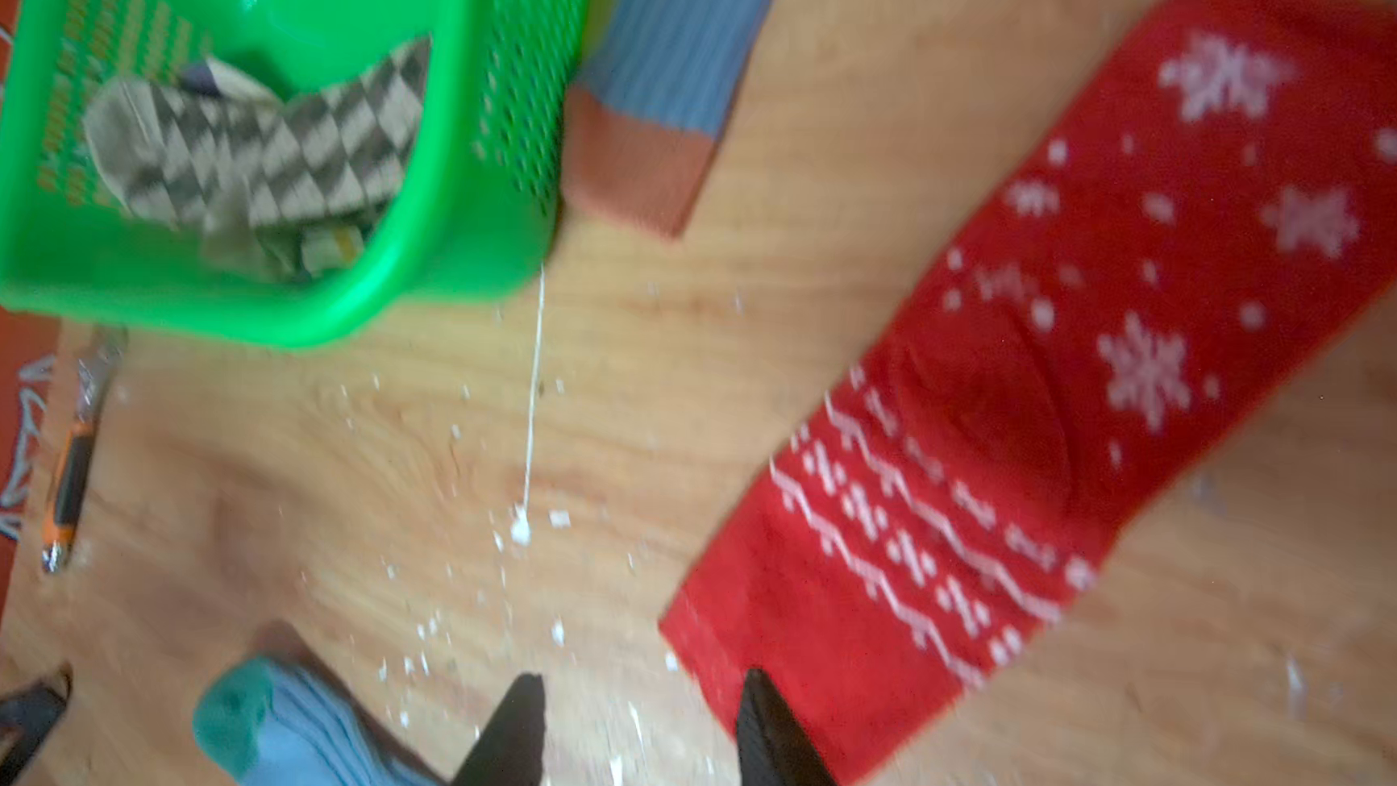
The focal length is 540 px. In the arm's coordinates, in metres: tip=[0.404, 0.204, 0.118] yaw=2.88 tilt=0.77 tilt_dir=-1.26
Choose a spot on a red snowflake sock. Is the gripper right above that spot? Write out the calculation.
Red snowflake sock: pixel (1058, 389)
Where the gripper would land: (779, 606)
Gap right in the image ≈ 0.079 m
Gap up in the image ≈ 0.061 m
Image right, in the arm's axes = (cos(yaw), sin(yaw)) = (cos(2.88), sin(2.88)) = (-0.966, 0.259)
Image up, in the arm's axes = (-sin(yaw), cos(yaw)) = (-0.259, -0.966)
Move = gap right · image right + gap up · image up = 0.079 · (-0.966, 0.259) + 0.061 · (-0.259, -0.966) = (-0.092, -0.038) m
Target = tip + move = (0.404, 0.204) + (-0.092, -0.038) = (0.312, 0.166) m
Length of the move = √((-0.092)² + (-0.038)²) = 0.100 m
Lined up (within 0.02 m)? 0.100 ≥ 0.02, so no
